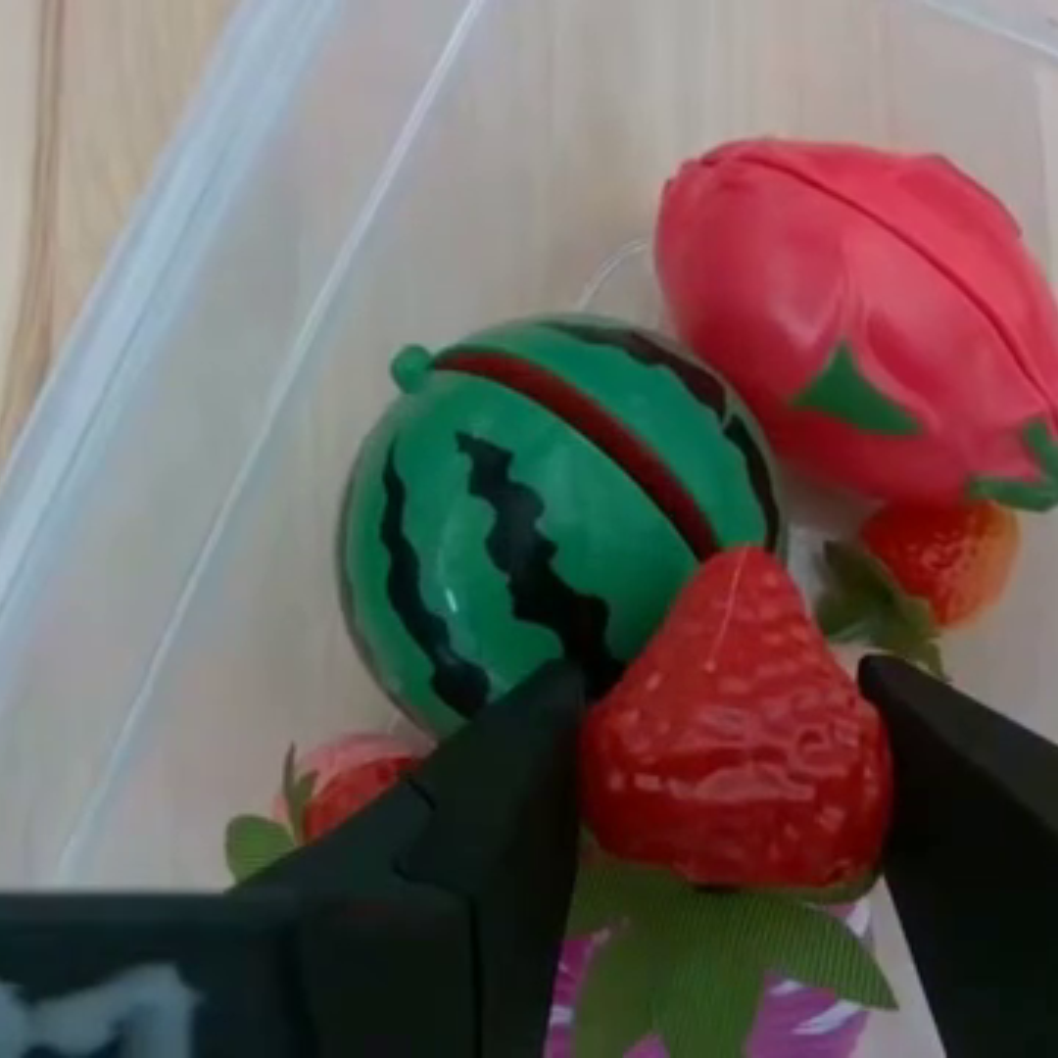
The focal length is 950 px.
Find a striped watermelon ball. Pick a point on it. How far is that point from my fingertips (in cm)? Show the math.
Where the fingertips would meet: pixel (718, 696), depth: about 10.9 cm
Striped watermelon ball: pixel (559, 474), depth: about 10.6 cm
Ahead = object depth - fingertip depth = 10.6 - 10.9 = -0.3 cm
Right of the fingertips: about -1.8 cm
Down from the fingertips: about -2.5 cm
Total distance = sqrt(ahead^2 + right^2 + down^2) = sqrt((-0.3)^2 + (-1.8)^2 + (-2.5)^2) = 3.1 cm
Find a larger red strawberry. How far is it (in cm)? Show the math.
Pixel: (736, 753)
Edge pixels: (734, 551), (734, 886)
Size in pixels = 886 - 551 = 335 px
True size: about 3.3 cm
Distance from the camera = focal length * true size / size in pixels = 950 * 3.3 / 335 = 9.4 cm
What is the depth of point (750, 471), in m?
0.12
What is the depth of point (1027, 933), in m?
0.07
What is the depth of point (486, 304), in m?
0.17
